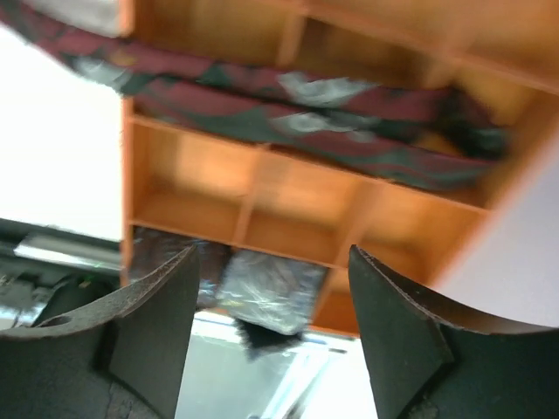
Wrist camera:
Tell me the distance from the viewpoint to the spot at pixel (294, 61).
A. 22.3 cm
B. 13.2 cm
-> A
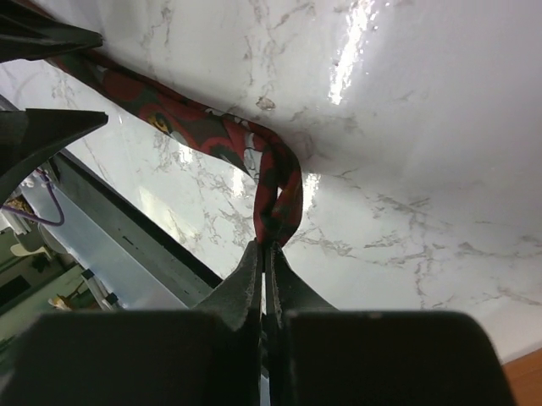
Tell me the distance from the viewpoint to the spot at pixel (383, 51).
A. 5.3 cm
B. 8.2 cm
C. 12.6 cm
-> C
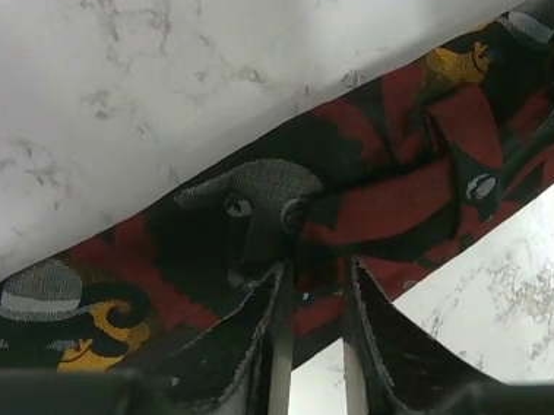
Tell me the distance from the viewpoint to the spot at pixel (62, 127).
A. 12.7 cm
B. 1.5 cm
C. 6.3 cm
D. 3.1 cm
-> A
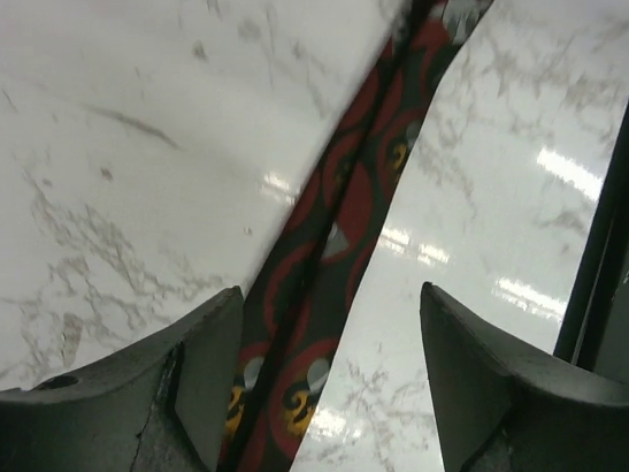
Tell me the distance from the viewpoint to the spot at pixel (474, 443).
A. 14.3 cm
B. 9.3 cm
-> B
